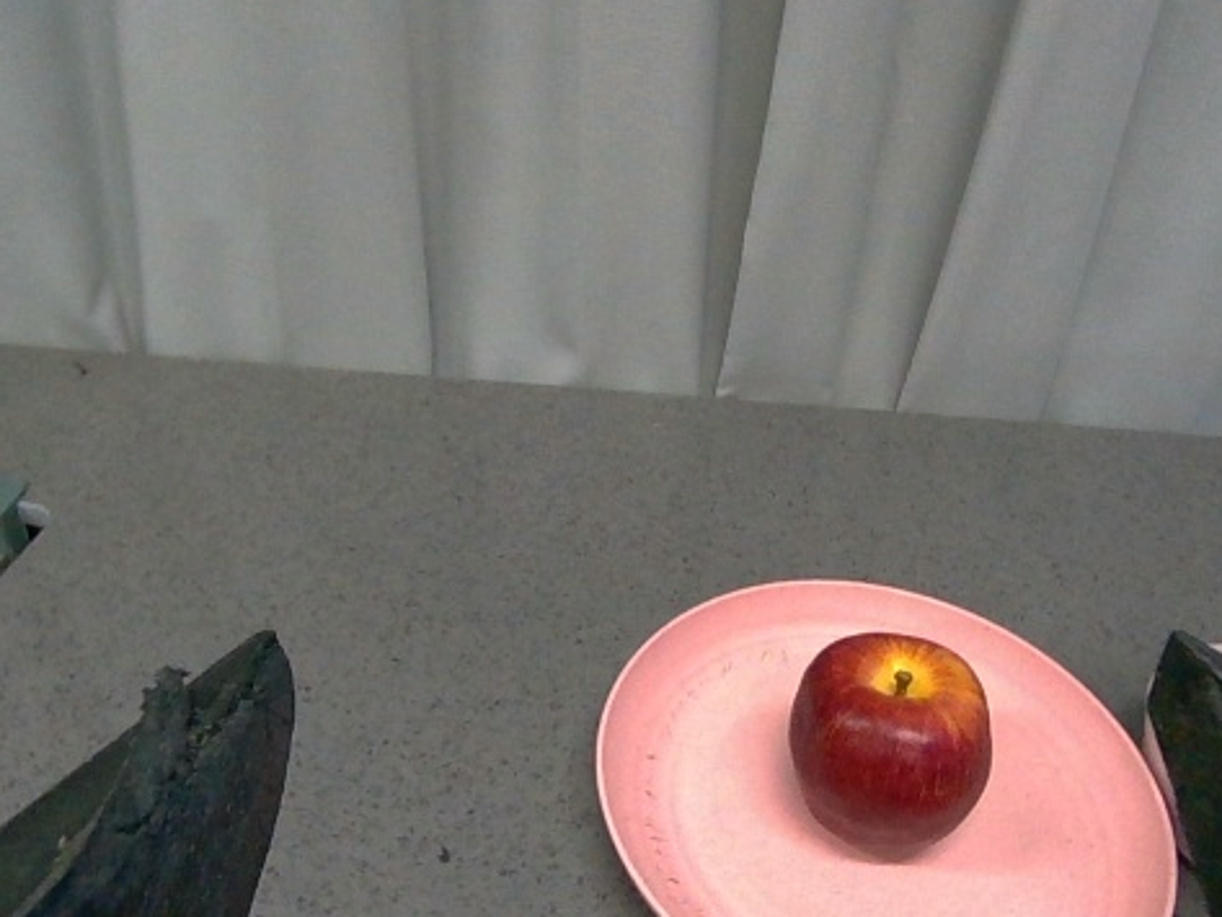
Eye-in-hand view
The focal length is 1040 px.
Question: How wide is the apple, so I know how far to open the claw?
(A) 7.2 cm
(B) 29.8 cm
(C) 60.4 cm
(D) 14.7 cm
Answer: (A)

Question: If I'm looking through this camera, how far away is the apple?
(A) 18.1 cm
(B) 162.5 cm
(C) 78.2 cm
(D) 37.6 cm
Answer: (D)

